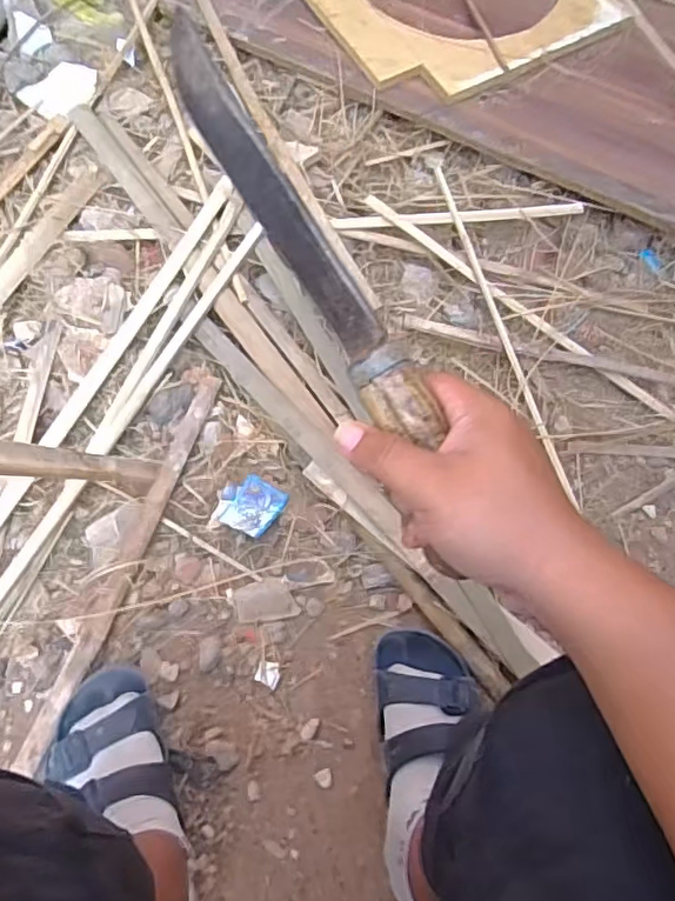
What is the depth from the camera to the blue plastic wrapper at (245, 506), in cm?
83.0
